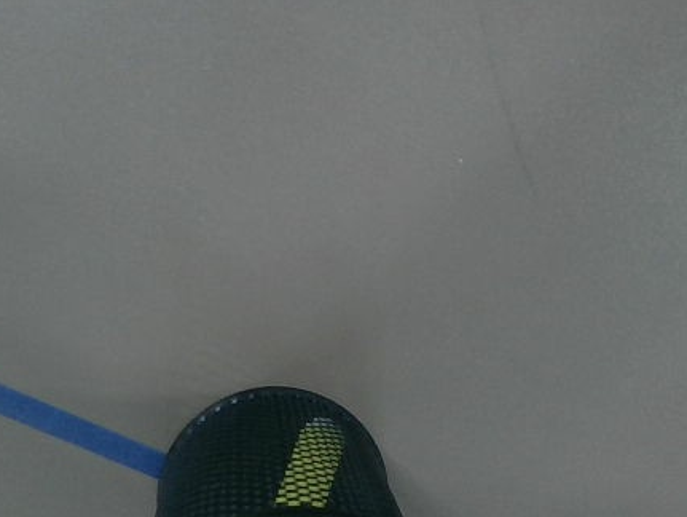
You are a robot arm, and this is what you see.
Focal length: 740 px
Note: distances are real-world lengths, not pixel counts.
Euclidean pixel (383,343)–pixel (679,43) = 14.5 cm
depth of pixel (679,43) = 26.1 cm
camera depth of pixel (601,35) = 25.6 cm
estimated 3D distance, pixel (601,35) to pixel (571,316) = 9.8 cm
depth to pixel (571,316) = 27.1 cm
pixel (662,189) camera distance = 26.8 cm
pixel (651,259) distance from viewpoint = 27.2 cm
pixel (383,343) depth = 26.3 cm
